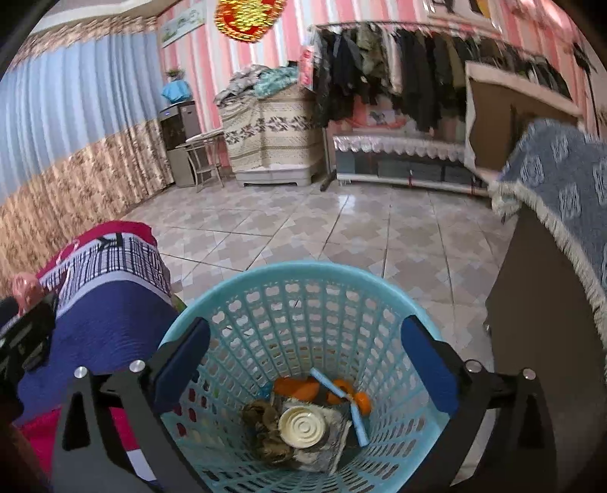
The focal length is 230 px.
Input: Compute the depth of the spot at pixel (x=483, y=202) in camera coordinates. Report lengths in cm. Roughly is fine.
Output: 141 cm
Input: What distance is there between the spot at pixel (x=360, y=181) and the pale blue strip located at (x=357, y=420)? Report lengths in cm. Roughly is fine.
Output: 183 cm
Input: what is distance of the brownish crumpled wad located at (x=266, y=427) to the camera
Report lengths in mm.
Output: 244 mm
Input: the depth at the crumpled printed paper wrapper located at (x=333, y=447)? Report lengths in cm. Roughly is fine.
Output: 22 cm
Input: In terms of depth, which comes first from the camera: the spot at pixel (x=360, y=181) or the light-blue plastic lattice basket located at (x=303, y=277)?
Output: the light-blue plastic lattice basket located at (x=303, y=277)
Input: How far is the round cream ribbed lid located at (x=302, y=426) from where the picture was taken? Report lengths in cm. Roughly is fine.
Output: 23 cm
